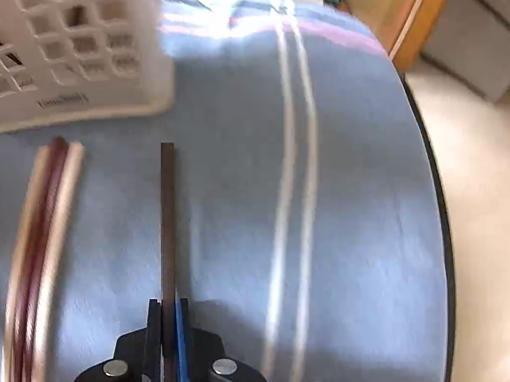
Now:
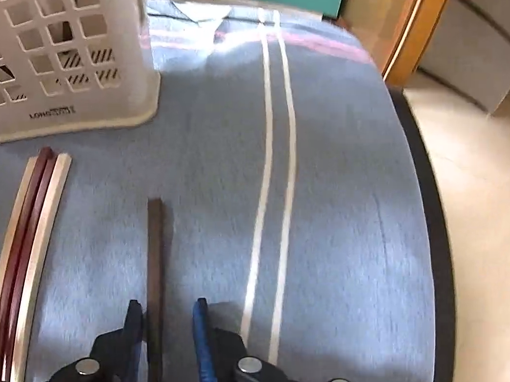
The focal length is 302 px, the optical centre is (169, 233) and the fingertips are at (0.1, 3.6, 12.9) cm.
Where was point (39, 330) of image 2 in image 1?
[61, 330]
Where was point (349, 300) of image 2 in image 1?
[370, 295]
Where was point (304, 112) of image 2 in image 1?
[323, 105]
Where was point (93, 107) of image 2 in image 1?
[107, 95]
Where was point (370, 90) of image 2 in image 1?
[386, 82]
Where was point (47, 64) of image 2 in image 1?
[59, 50]
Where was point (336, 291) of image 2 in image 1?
[357, 286]
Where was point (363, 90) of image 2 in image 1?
[379, 82]
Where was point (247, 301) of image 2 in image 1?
[272, 298]
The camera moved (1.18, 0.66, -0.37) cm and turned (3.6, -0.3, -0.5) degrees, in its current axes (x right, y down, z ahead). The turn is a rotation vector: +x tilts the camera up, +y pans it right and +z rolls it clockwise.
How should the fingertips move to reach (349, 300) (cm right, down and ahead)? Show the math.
Same point in image 1: (370, 295)
Lens distortion: too large to triangulate
Estimated depth ≈ 11.8 cm
Right of the camera ≈ 8.2 cm
Down from the camera ≈ 3.0 cm
Offset = (right, down, depth) − fingertips = (8.2, 3.0, 11.8) − (0.1, 3.6, 12.9) = (8.1, -0.6, -1.1) cm
Between the fingers? no
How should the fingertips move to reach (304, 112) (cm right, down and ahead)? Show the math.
Same point in image 1: (323, 105)
Lens distortion: too large to triangulate
Estimated depth ≈ 15.9 cm
Right of the camera ≈ 8.1 cm
Down from the camera ≈ -7.4 cm
Offset = (right, down, depth) − fingertips = (8.1, -7.4, 15.9) − (0.1, 3.6, 12.9) = (8.0, -11.0, 3.0) cm
Between the fingers? no
